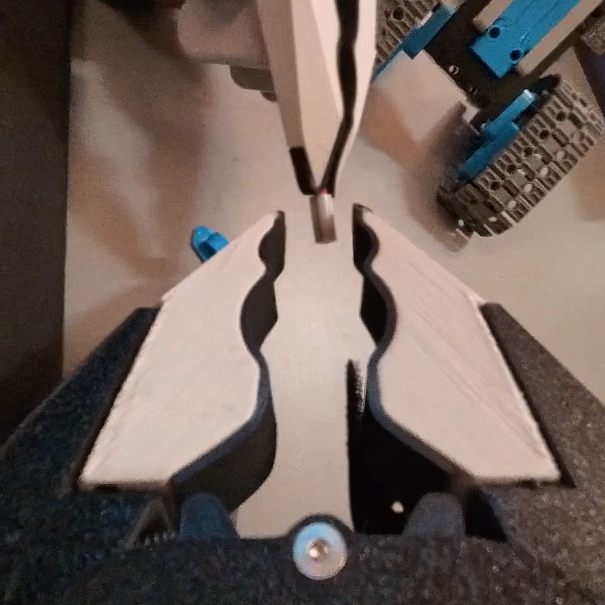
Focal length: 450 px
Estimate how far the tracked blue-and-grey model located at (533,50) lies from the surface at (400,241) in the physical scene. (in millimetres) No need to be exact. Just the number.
178
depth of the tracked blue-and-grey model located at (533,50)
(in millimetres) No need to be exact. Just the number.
213
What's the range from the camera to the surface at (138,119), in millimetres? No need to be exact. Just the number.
193
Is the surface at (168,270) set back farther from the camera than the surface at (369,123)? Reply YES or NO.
NO
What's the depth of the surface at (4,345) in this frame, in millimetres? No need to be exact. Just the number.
135
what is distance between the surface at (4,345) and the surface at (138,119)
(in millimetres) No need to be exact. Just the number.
109
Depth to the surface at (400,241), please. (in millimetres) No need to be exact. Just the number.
114
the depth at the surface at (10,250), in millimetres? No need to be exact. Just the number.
141
